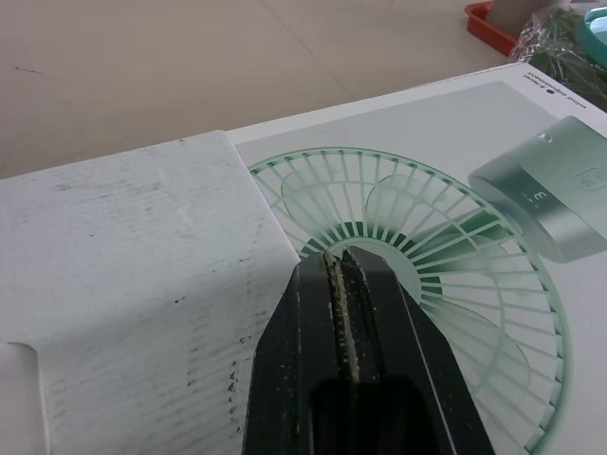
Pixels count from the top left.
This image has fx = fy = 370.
- Which is the closer of the two, the point at (455, 302) or the point at (282, 199)?
- That's the point at (455, 302).
- The box lid located at (143, 238) is how far from the camera? Use inches.
- About 4.0 inches.
- Is the point at (166, 291) less than 2.3 inches out from the lens? True or false?
- false
